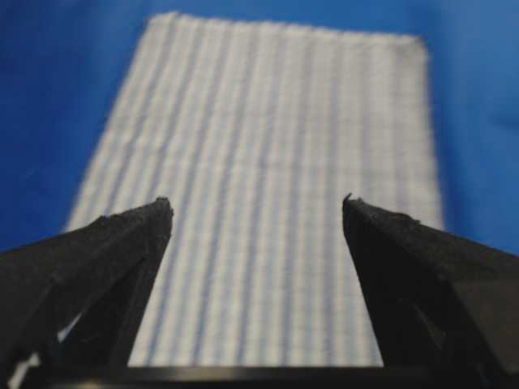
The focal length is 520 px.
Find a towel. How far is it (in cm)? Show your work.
Location: (268, 162)
Edges: (80, 189), (437, 189)
Size in the image = 437 - 80 = 357 px
True size: about 25.8 cm
Distance = focal length * true size / size in the image = 520 * 25.8 / 357 = 37.6 cm
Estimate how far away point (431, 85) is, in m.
0.443
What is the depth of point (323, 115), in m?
0.423
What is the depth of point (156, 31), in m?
0.493
